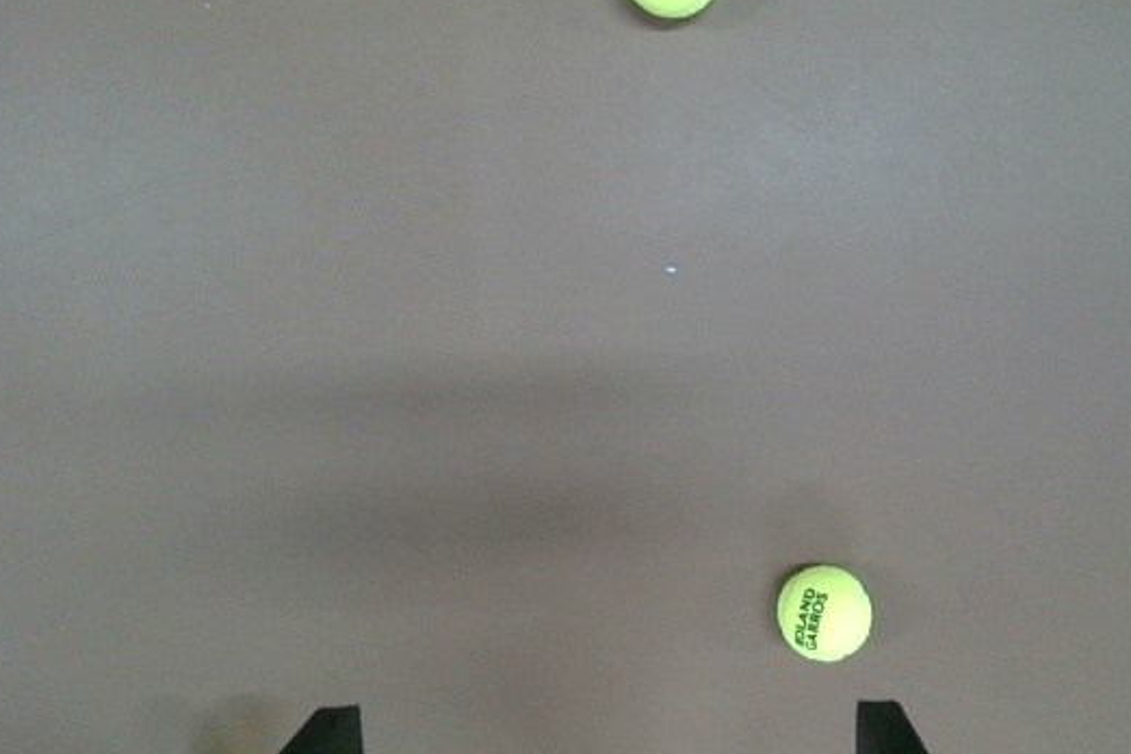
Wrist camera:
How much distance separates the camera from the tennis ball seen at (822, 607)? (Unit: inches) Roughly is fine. 23 in
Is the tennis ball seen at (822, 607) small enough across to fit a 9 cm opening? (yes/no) yes
